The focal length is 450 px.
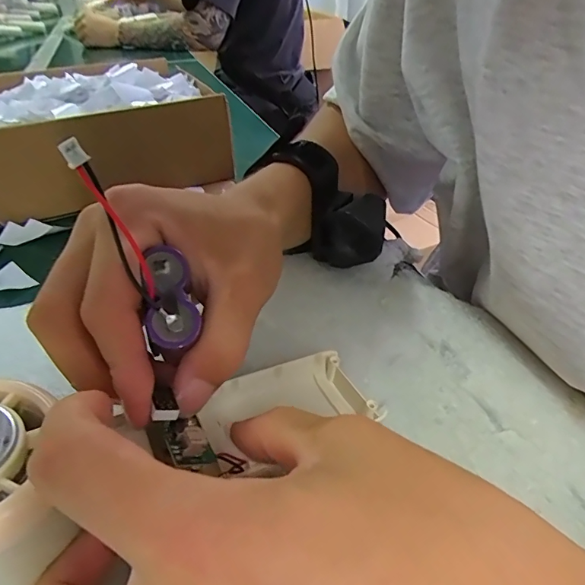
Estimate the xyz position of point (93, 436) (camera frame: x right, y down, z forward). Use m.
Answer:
(-0.045, 0.032, 0.098)

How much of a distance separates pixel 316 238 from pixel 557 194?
13.4 cm

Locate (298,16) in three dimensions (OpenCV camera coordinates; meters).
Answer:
(0.015, -0.728, 1.217)

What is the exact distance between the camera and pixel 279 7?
1150 mm

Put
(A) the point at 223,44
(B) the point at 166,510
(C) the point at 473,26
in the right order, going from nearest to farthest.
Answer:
(B) the point at 166,510 → (C) the point at 473,26 → (A) the point at 223,44

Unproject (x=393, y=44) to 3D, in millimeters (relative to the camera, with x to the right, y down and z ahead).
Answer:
(59, -145, 270)

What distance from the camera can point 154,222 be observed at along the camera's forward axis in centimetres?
15.4

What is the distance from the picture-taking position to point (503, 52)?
0.592 ft

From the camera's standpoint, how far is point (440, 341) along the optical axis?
222 mm

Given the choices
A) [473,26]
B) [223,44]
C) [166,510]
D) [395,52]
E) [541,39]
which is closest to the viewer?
[166,510]

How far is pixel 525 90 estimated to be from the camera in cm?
18.1

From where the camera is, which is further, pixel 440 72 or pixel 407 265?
pixel 407 265

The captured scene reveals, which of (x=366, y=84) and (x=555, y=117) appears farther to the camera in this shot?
(x=366, y=84)

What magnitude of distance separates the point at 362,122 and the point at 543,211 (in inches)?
5.92

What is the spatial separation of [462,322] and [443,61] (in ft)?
0.423

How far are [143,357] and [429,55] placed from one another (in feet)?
0.640

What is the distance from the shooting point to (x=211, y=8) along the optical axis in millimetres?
1034

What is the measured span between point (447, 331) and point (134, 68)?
1.170ft

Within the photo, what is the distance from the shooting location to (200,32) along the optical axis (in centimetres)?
104.0

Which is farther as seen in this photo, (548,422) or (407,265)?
(407,265)

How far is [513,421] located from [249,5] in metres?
1.171

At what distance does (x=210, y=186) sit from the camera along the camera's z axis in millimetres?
402

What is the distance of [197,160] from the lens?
0.361 m
